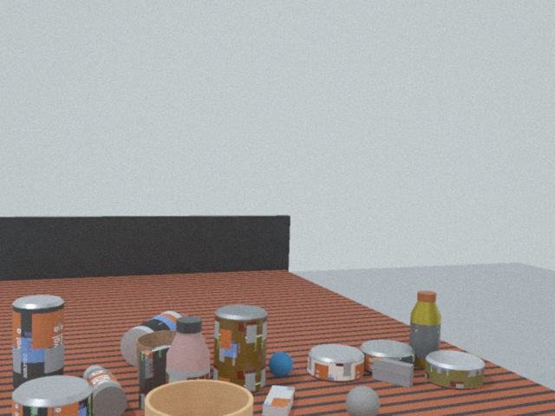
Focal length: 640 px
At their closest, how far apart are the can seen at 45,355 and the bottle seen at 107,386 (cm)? 3.6
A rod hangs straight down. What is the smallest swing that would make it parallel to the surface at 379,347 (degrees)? 90
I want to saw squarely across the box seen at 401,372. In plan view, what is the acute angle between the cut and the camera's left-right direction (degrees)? 56
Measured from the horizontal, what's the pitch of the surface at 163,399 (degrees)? 90
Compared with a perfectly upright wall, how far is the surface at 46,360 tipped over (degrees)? 0
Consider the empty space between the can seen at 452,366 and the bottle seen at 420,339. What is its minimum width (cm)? 1.7
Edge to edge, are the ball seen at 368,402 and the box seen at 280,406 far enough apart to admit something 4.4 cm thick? Yes.
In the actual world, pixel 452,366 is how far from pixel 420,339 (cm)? 9.8
